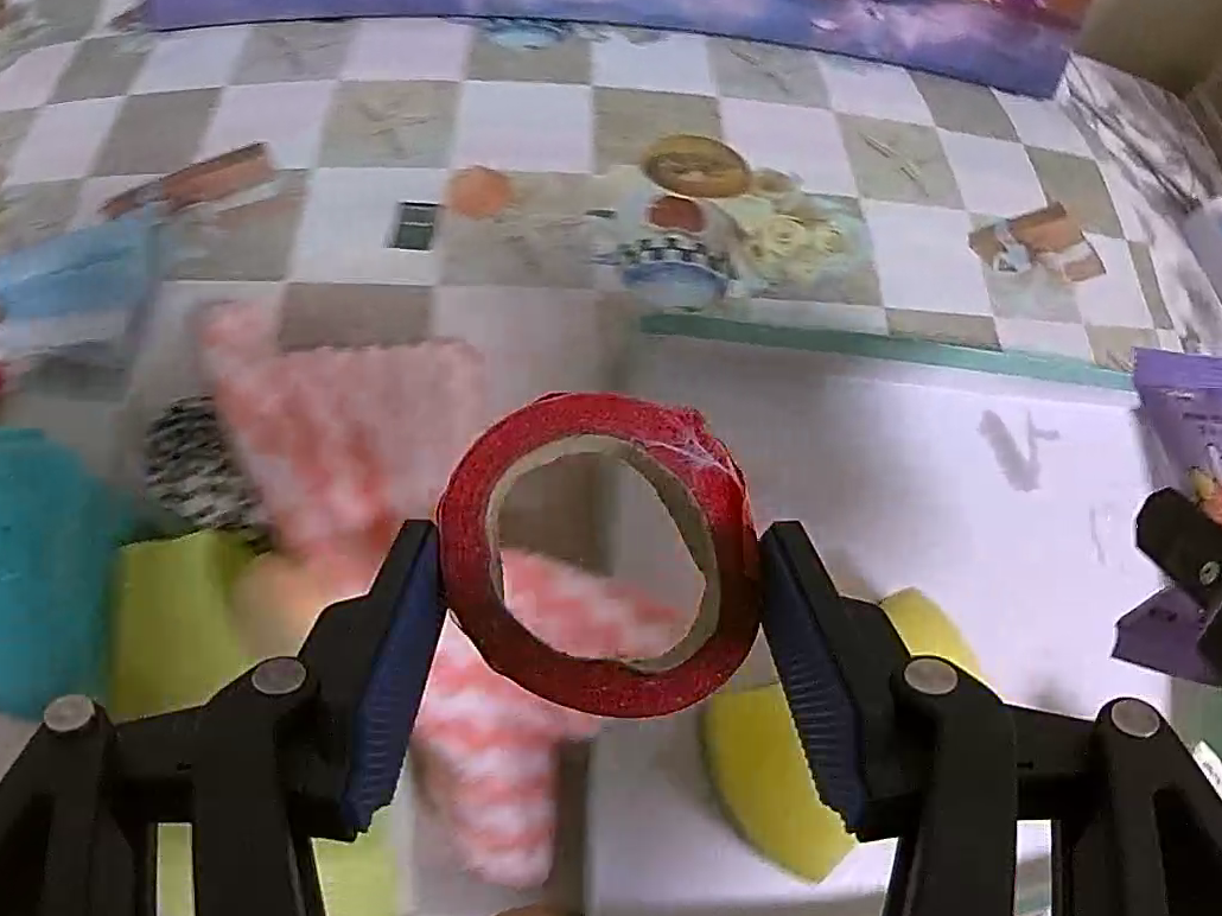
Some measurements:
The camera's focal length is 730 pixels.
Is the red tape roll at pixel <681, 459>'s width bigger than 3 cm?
yes
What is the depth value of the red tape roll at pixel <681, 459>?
Maybe 12.1 cm.
